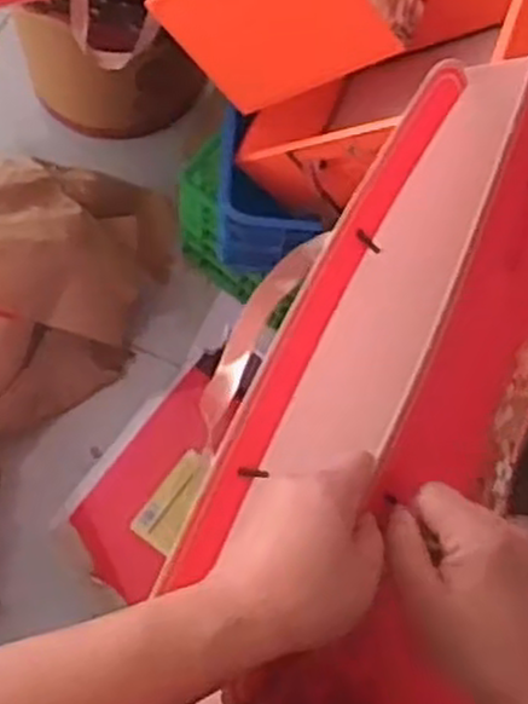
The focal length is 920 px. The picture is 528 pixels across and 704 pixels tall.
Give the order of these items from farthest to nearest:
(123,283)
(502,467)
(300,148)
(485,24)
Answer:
(123,283)
(300,148)
(485,24)
(502,467)

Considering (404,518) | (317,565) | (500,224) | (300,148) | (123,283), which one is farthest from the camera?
(123,283)

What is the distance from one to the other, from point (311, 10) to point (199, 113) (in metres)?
0.545

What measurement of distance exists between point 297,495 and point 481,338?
19.2 centimetres

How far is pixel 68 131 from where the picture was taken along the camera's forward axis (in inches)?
59.64

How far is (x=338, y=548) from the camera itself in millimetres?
421

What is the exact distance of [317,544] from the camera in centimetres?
41.5

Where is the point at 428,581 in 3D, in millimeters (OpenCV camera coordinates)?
(77, 107, 447)

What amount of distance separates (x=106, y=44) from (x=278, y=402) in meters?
0.708

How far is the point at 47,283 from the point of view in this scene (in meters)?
1.285

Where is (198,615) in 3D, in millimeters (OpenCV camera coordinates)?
(-27, 108, 393)

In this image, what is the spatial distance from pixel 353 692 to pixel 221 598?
15.9cm

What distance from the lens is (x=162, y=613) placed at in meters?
0.389

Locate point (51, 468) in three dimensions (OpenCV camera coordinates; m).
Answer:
(-0.317, 0.172, 1.376)

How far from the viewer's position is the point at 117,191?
4.602 ft

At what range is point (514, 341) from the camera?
1.958 feet

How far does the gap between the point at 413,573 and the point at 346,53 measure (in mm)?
659

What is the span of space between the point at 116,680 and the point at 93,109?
122.8cm

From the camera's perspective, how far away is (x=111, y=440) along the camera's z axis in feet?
4.481

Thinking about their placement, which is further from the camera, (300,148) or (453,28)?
(300,148)

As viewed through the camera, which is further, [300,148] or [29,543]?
[29,543]

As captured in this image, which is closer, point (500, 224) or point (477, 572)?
point (477, 572)

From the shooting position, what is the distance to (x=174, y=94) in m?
1.428
